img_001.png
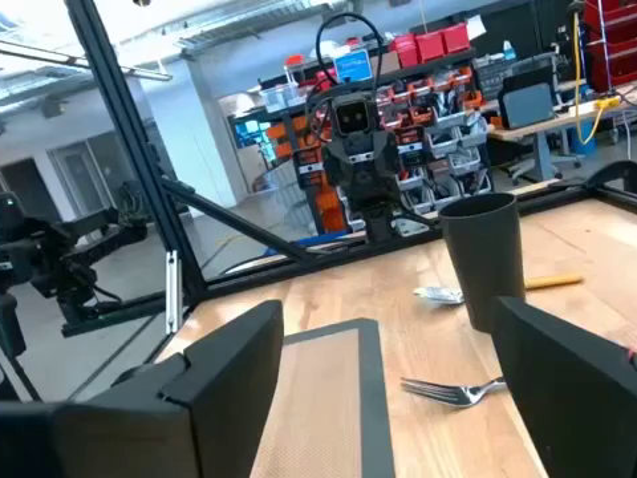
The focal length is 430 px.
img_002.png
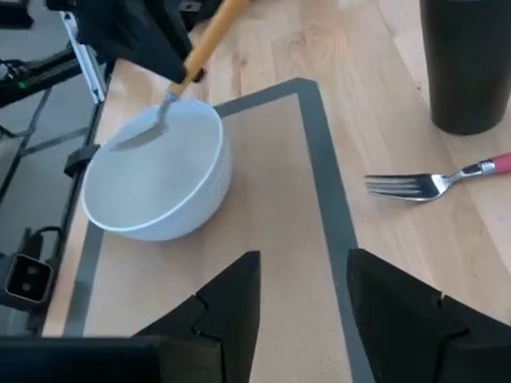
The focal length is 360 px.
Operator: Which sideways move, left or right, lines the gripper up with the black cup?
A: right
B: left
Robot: A
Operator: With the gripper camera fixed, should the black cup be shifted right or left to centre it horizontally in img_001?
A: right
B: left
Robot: B
